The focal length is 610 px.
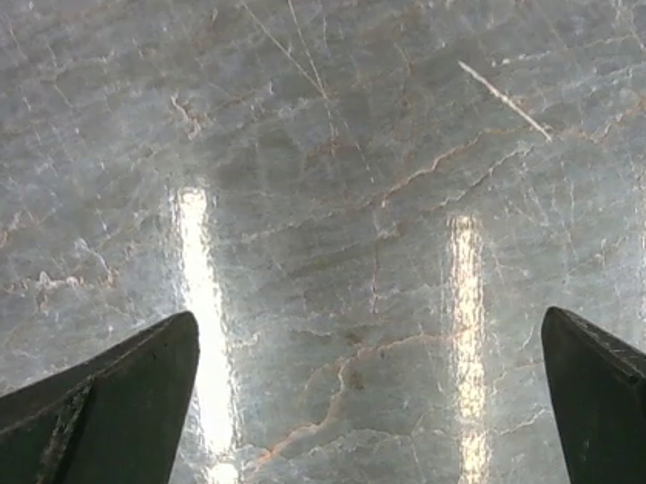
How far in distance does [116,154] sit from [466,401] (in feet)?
0.77

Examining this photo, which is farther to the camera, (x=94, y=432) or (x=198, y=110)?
(x=198, y=110)

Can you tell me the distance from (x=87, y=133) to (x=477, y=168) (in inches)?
8.06

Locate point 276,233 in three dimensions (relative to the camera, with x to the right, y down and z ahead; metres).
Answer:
(-0.024, -0.004, 0.326)

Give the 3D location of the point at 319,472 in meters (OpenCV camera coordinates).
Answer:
(-0.001, 0.131, 0.343)

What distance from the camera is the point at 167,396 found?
130mm

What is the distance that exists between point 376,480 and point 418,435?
3.5 cm

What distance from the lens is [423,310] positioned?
1.108ft

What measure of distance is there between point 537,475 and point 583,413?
0.28 metres

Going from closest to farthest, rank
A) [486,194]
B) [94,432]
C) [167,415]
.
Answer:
[94,432] < [167,415] < [486,194]

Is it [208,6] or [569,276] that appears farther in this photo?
[569,276]

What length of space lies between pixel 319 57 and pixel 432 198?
96mm

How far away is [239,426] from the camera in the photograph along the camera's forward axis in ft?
1.10

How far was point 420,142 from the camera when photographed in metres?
0.33

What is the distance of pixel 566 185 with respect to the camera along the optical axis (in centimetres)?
33.7

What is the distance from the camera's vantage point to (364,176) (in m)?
0.33

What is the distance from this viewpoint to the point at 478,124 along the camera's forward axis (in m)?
0.33

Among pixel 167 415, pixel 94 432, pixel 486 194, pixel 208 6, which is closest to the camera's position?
pixel 94 432

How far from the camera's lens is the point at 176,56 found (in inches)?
12.28

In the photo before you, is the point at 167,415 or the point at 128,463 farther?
the point at 167,415

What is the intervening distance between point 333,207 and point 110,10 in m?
0.15

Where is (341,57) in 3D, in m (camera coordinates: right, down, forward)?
(0.010, -0.097, 0.319)

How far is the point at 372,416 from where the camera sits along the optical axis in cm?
34.2
